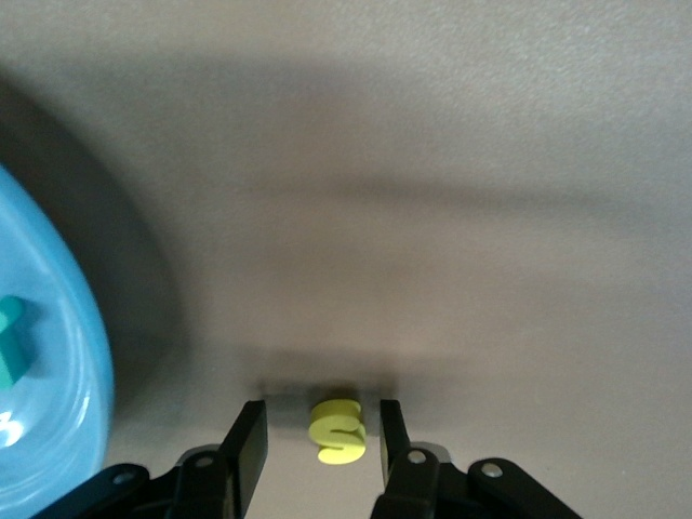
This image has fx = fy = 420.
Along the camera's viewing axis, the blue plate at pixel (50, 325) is 142 mm out.
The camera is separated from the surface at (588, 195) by 126 mm.
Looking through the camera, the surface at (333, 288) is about 139 mm away.
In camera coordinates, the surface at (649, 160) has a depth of 121 mm.
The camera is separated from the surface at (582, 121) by 117 mm.
